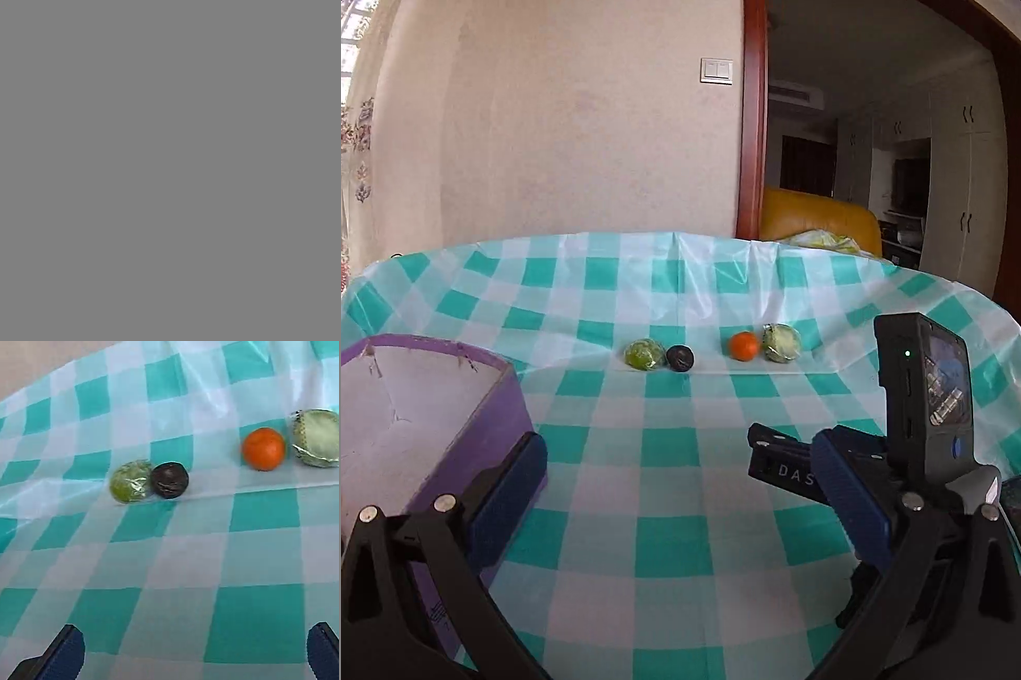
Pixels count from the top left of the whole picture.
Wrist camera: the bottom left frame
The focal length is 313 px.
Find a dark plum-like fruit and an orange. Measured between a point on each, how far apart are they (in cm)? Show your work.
Dark plum-like fruit: pixel (170, 481), depth ~ 30.3 cm
Orange: pixel (263, 448), depth ~ 28.5 cm
Offset in the image plane ~ 9.5 cm
Depth offset = 30.3 - 28.5 = 1.8 cm
Straight-line distance = sqrt(offset in the image plane**2 + depth offset**2) = sqrt(9.5**2 + 1.8**2) = 9.7 cm
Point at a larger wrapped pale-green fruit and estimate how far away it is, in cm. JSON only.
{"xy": [322, 439], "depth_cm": 26.6}
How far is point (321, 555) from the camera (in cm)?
20.4
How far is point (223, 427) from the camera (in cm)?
35.6
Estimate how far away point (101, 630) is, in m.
0.206
